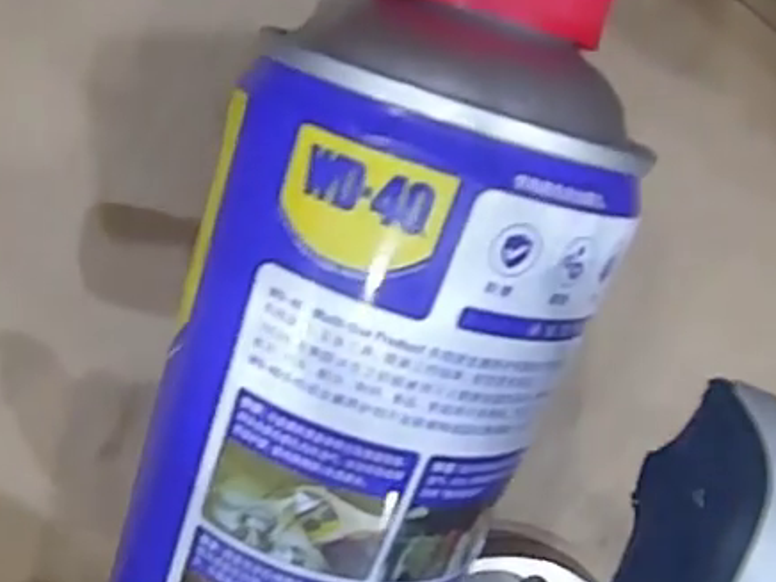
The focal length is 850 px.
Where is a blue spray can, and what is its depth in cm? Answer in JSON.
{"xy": [372, 351], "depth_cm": 11.5}
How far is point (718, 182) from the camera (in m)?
0.16
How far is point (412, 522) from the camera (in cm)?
12.9
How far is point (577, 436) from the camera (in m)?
0.19
